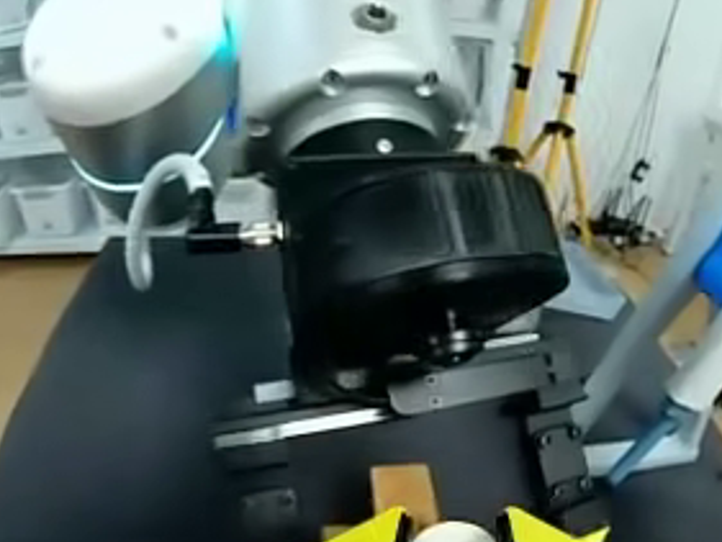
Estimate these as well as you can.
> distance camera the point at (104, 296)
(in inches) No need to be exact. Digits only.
23
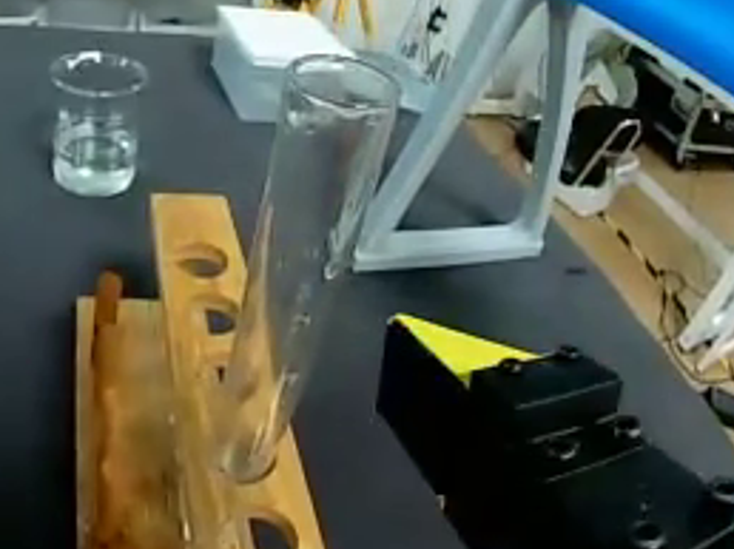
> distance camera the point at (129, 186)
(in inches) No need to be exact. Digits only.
15
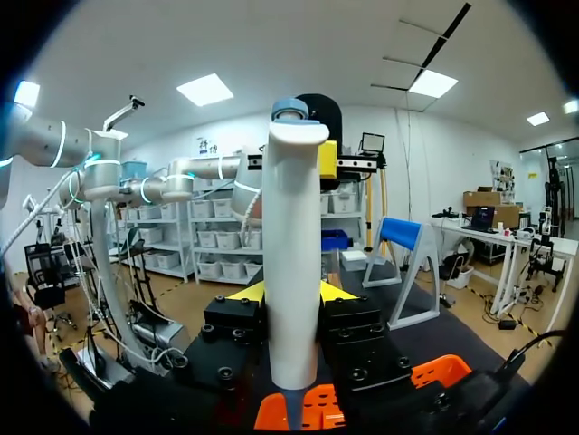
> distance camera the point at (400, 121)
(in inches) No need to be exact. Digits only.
99
